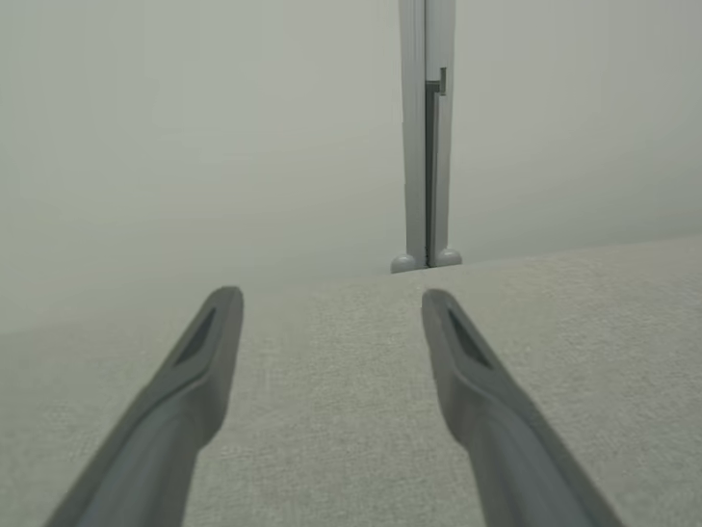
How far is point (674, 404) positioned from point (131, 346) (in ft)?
1.19

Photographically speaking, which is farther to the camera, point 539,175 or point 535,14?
point 539,175

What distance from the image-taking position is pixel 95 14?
54.0 centimetres

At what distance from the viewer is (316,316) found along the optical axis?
37.0 cm

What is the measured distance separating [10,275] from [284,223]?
41.8 centimetres

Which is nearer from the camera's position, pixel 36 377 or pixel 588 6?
pixel 36 377

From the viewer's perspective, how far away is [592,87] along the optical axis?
636mm

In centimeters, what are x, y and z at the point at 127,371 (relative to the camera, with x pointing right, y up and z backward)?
(-15.9, -7.6, -33.1)

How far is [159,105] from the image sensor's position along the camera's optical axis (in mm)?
596

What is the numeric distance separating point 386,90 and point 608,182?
36.3 cm

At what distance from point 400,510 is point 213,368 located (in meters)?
0.17

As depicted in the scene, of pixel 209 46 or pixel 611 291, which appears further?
pixel 209 46

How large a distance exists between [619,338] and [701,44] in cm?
54.9

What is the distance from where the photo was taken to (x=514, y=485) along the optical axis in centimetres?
6.2

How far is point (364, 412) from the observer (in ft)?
0.88

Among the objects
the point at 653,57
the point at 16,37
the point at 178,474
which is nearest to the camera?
the point at 178,474

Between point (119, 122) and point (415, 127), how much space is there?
387 millimetres

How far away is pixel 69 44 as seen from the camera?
21.73 inches

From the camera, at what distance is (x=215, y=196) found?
0.66m

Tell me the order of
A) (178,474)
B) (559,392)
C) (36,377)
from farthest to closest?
(36,377) > (559,392) > (178,474)

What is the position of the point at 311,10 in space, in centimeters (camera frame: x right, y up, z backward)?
(-4.7, 30.3, -56.2)

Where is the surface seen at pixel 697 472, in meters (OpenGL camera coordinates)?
(0.159, -0.096, -0.214)

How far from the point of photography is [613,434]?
0.24m
